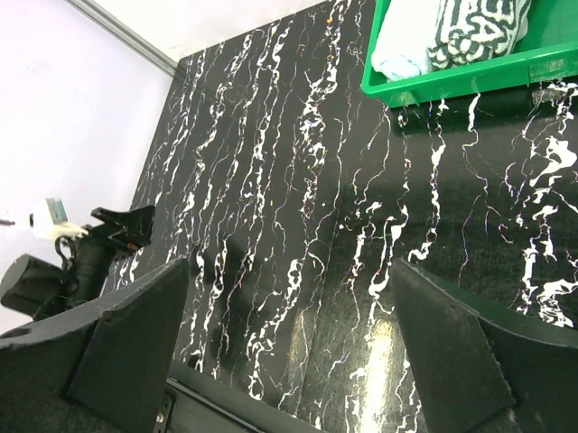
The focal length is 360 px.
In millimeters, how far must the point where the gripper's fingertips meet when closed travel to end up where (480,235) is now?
316

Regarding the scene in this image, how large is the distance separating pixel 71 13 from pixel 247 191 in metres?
0.60

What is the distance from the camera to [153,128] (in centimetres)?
93.3

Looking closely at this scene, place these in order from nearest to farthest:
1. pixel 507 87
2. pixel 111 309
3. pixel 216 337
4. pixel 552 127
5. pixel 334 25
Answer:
1. pixel 111 309
2. pixel 552 127
3. pixel 507 87
4. pixel 216 337
5. pixel 334 25

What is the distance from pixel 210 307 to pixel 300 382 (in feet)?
0.70

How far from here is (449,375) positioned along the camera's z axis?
9.4 centimetres

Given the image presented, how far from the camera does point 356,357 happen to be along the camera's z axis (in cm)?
42.7

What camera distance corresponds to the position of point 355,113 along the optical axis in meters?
0.54

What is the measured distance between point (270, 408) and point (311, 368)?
8.5 centimetres

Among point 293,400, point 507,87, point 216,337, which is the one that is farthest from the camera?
point 216,337

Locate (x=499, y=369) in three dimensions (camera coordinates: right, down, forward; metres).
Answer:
(0.042, 0.030, 0.071)

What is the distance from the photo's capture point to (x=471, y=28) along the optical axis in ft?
1.22

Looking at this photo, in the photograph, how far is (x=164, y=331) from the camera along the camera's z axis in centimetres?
12.1

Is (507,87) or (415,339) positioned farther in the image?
(507,87)

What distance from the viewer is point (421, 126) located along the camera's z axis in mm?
470

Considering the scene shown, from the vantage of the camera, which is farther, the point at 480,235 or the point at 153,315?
the point at 480,235

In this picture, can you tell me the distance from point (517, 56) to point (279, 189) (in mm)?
360

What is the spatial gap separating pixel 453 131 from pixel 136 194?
0.73m

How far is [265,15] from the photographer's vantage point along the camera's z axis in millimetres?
743

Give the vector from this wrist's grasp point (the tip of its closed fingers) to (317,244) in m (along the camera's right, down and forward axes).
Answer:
(0.037, 0.015, 0.361)

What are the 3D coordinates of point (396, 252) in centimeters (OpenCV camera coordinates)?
(12.9, 3.9, 43.7)

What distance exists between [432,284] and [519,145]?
367 millimetres

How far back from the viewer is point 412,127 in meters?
0.48

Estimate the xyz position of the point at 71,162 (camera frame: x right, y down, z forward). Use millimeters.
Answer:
(-501, -131, 795)

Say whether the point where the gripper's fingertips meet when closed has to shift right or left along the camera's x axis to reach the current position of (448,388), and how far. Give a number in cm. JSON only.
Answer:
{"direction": "right", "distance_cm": 4.4}

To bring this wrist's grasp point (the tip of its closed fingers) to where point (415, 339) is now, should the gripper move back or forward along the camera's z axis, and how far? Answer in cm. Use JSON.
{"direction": "back", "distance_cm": 3.0}
